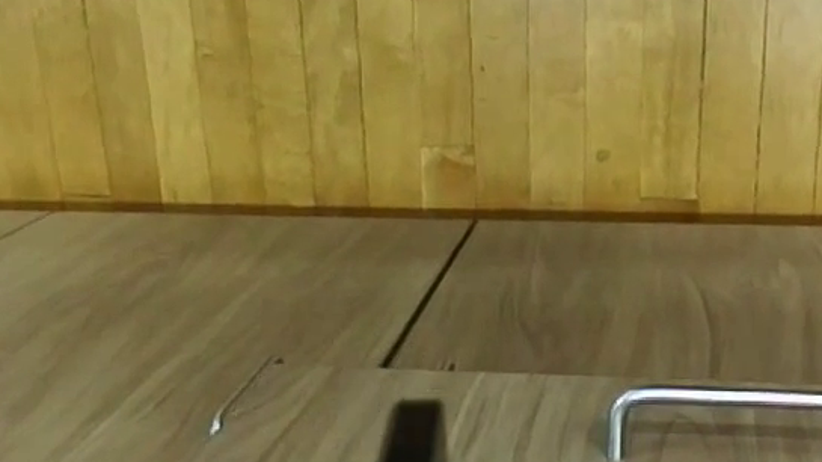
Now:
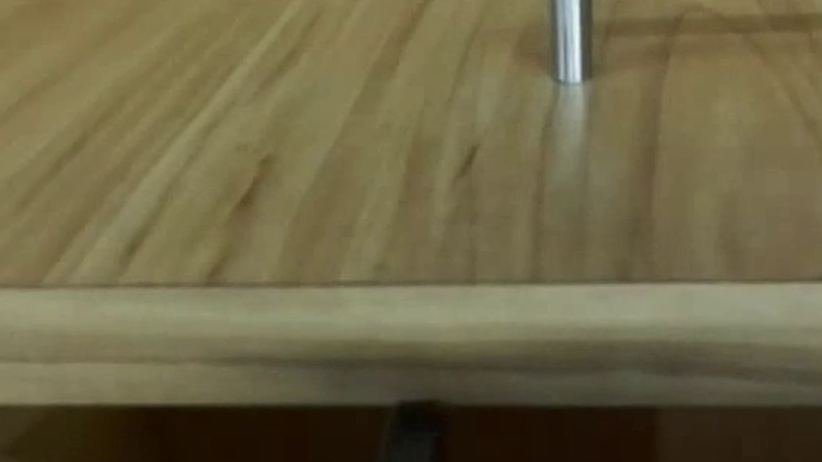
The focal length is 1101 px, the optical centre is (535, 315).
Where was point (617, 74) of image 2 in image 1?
[637, 456]
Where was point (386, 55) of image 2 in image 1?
[522, 435]
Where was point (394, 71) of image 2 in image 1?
[527, 446]
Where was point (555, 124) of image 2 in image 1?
out of view
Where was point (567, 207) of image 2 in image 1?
out of view
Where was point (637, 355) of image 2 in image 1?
out of view
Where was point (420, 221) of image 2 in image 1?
out of view
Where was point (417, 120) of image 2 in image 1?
out of view
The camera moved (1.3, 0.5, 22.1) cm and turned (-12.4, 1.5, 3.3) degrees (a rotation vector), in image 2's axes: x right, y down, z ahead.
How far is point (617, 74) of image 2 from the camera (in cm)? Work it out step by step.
Same point in image 1: (637, 456)
Lens distortion: small
Without the rotation = (637, 456) rotated by (12.4, -1.5, -3.3) degrees = (609, 212)
Shift in y = 212 - 74 = 138 px
Pixels from centre = 212 - 315 = -103 px
Depth = (focal length × move down - pixels from centre × move ahead) / shift = (1101 × 0.5 - (-103) × 22.1) / 138 = (550.5 - (-2276.3)) / 138 = 2826.8 / 138 = 20.5 cm
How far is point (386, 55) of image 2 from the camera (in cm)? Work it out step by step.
Same point in image 1: (522, 435)
Lens distortion: small
Without the rotation = (522, 435) rotated by (12.4, -1.5, -3.3) degrees = (493, 197)
Shift in y = 197 - 55 = 142 px
Pixels from centre = 197 - 315 = -118 px
Depth = (focal length × move down - pixels from centre × move ahead) / shift = (1101 × 0.5 - (-118) × 22.1) / 142 = (550.5 - (-2607.8)) / 142 = 3158.3 / 142 = 22.2 cm
